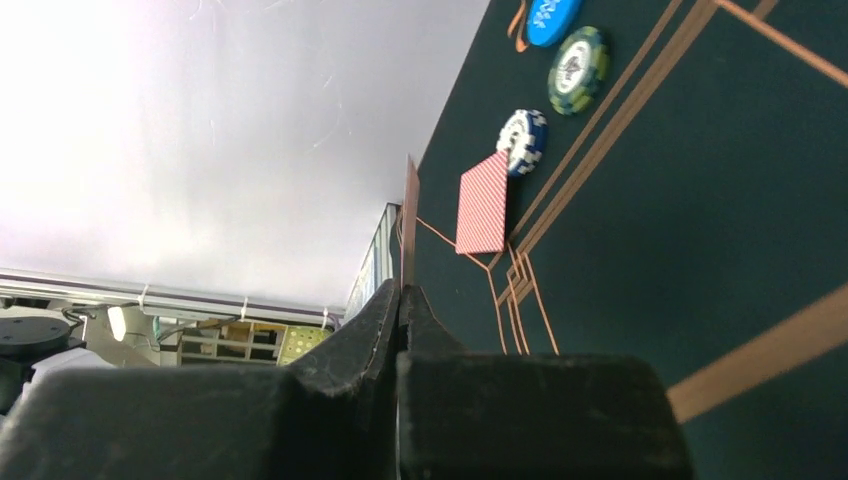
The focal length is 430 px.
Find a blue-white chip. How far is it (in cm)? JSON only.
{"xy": [522, 137], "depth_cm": 24.9}
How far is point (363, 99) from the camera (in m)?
0.475
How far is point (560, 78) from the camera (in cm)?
22.7
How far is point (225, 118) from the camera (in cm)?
48.4
